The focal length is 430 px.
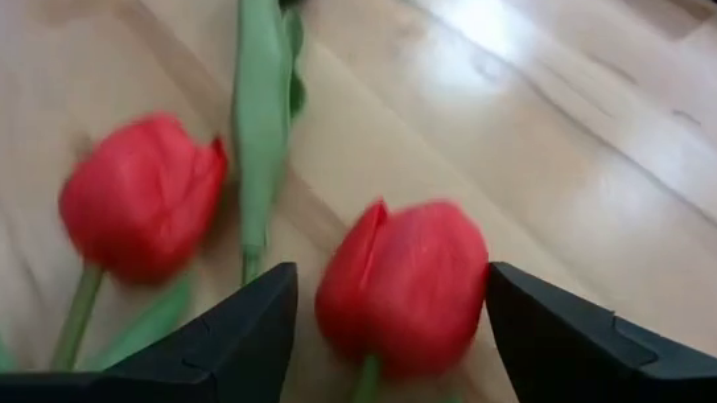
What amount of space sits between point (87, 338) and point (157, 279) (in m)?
0.023

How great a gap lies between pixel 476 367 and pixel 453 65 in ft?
0.393

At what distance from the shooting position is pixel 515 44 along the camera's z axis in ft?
0.620

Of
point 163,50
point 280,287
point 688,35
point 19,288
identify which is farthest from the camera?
point 688,35

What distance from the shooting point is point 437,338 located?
0.094 meters

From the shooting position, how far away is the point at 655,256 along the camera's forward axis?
13.6 centimetres

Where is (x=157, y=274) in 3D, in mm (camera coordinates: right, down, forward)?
(-51, 18, 109)

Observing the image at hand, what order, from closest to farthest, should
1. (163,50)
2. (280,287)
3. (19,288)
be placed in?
(280,287), (19,288), (163,50)

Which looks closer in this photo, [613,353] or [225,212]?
[613,353]

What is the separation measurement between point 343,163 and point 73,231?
0.079 m

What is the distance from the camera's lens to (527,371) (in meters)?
0.086

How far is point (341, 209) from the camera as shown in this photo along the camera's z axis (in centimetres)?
13.6

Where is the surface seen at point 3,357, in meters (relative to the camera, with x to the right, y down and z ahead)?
(-0.087, 0.038, 0.104)

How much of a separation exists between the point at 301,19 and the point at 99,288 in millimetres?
130

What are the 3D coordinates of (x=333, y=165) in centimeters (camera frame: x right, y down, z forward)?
(-0.8, -1.2, 14.5)

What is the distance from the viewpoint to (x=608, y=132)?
165mm

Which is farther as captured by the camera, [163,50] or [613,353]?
[163,50]

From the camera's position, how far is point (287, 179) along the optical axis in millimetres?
140

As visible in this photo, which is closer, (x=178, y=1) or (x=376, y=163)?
(x=376, y=163)

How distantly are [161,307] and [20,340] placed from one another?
3.5 centimetres

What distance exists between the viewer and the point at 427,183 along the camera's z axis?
14.4cm

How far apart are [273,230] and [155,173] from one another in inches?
1.43

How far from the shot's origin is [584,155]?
157 mm
